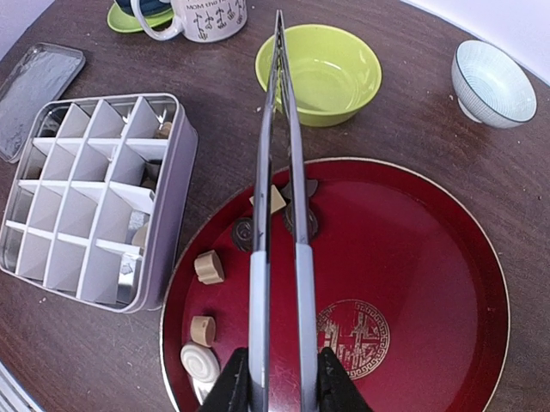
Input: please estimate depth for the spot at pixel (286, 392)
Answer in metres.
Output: 0.21 m.
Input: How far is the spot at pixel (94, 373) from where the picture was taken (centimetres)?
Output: 21 cm.
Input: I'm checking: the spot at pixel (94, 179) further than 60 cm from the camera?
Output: No.
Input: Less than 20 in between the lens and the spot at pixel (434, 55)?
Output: Yes.
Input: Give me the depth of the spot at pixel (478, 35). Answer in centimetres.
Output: 33 cm.
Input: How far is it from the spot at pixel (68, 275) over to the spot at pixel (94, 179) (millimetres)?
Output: 93 mm.
